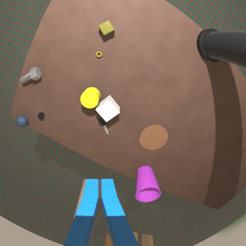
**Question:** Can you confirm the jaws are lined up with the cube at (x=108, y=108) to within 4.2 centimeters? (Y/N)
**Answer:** N

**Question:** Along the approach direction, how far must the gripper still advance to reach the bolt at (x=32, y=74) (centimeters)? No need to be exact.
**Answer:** Estimated 30 centimeters.

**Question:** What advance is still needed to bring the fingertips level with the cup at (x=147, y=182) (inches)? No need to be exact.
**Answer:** Estimated 8 inches.

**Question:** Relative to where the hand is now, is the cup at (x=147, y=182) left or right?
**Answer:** Right for the cup at (x=147, y=182).

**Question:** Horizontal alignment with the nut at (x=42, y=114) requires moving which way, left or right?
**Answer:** Going by the photo, left.

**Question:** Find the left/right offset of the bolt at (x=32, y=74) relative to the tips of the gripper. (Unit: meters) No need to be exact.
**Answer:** I'd say 0.17 meters left.

